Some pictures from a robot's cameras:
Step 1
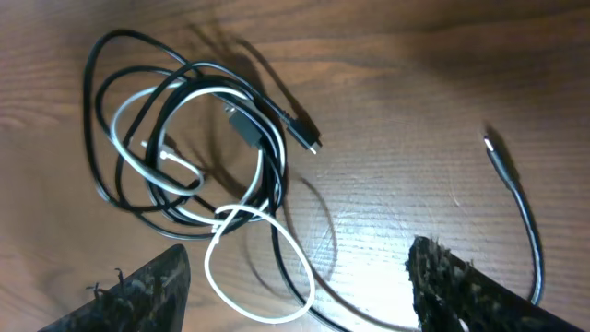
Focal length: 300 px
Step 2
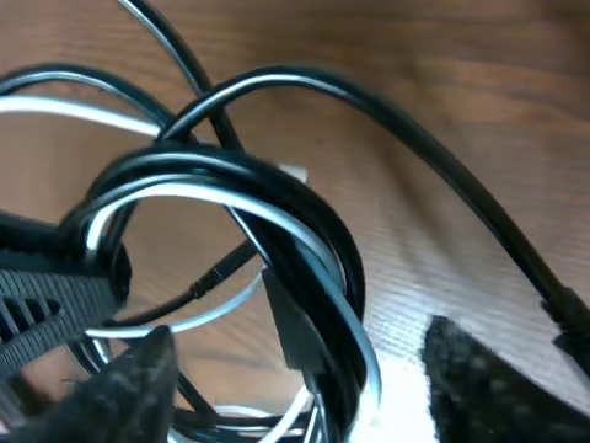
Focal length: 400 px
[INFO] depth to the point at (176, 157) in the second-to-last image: 26.4 cm
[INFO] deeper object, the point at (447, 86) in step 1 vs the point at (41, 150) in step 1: the point at (41, 150) in step 1
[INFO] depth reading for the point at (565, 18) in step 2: 18.2 cm
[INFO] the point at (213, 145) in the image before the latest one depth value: 24.8 cm
